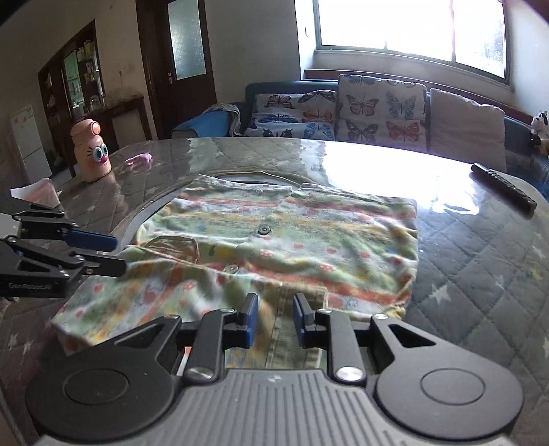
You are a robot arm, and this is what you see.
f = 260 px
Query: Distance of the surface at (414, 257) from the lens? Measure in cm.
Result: 22
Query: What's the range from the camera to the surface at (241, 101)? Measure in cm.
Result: 196
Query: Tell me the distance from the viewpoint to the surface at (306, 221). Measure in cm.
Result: 30
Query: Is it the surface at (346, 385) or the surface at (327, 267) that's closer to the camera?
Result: surface at (346, 385)
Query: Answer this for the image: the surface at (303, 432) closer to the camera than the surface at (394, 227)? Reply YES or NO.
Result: YES
